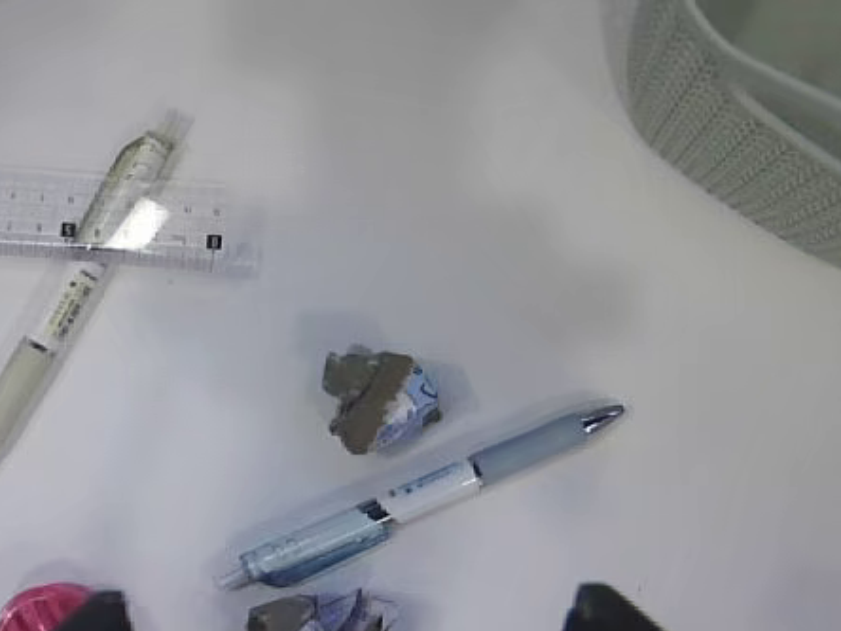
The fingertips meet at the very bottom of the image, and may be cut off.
How far in front of the tool tip does the blue-grey pen at (311, 550) sit along the tool axis, ignoring sideways offset? Roughly is fine.
Answer:
16 centimetres
